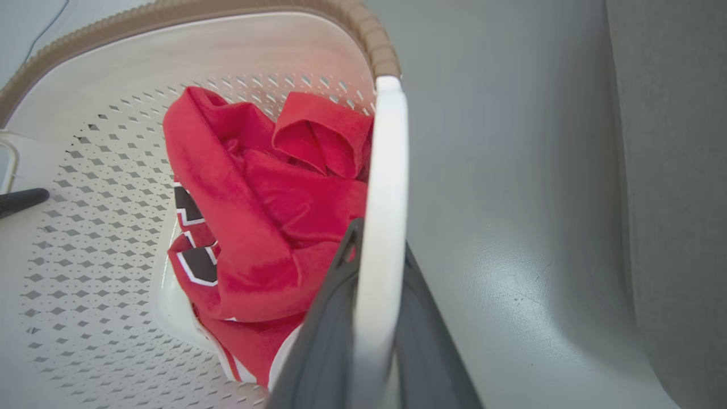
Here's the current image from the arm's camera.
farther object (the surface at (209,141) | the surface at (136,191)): surface at (136,191)
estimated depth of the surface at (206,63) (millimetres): 180
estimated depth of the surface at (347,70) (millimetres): 153
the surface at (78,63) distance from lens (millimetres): 176
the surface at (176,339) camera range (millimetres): 244
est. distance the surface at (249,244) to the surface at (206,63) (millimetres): 125
